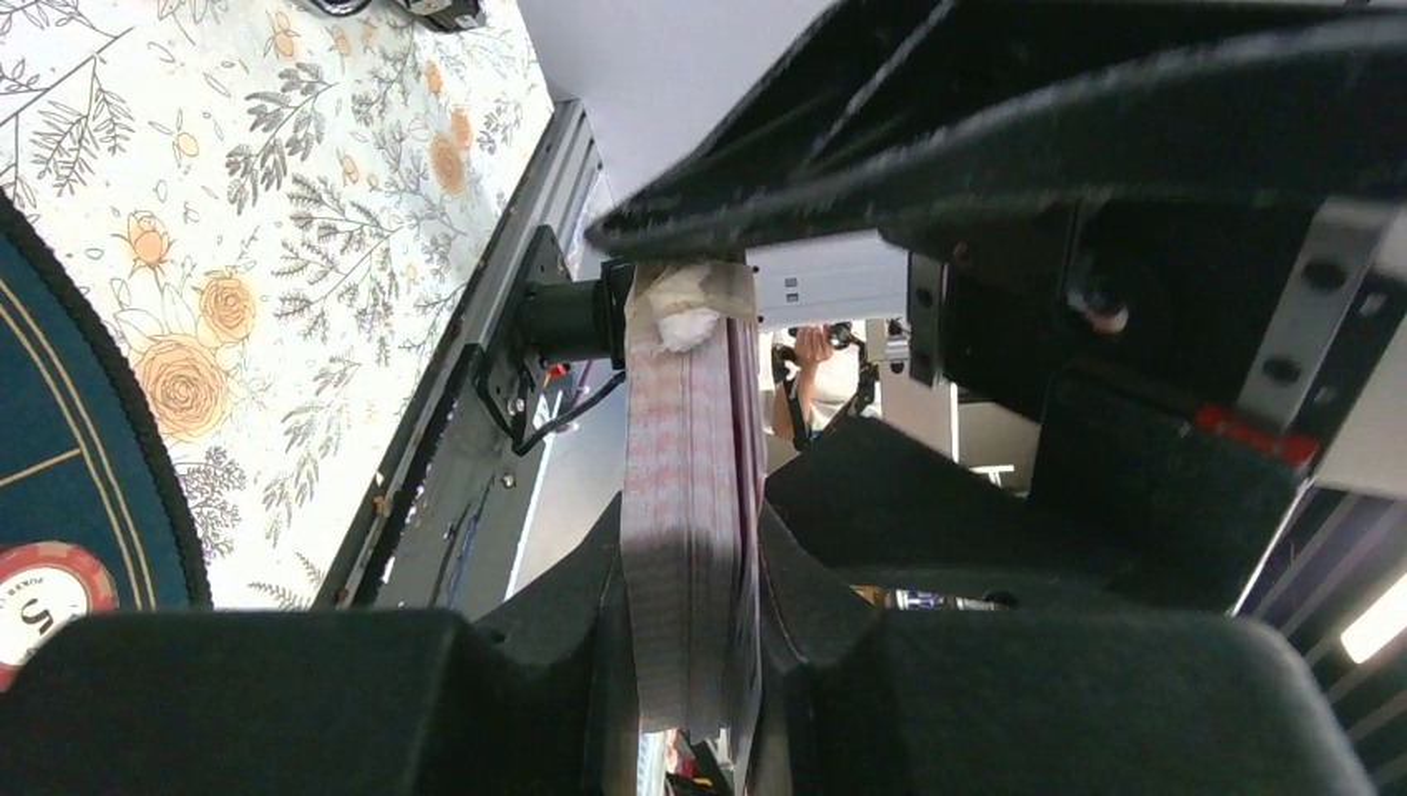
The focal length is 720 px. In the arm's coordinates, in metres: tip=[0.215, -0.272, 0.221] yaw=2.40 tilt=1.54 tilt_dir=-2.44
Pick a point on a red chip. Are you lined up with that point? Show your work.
Red chip: at (55, 581)
Where the gripper would land if lowered straight down: (696, 495)
Offset right in the image ≈ 0.016 m (measured parallel to the ground, though from here the point appears left of the landing spot)
Offset up in the image ≈ 0.001 m
Image right, in the arm's axes = (cos(yaw), sin(yaw)) = (cos(2.40), sin(2.40)) = (-0.737, 0.675)
Image up, in the arm's axes = (-sin(yaw), cos(yaw)) = (-0.675, -0.737)
Move = offset right × image right + offset up × image up = 0.016 × (-0.737, 0.675) + 0.001 × (-0.675, -0.737) = (-0.012, 0.010) m
Goal = tip + move = (0.215, -0.272) + (-0.012, 0.010) = (0.203, -0.262) m
Length of the move = √((-0.012)² + 0.010²) = 0.016 m
Lined up (within 0.02 m)? 0.016 < 0.02, so yes
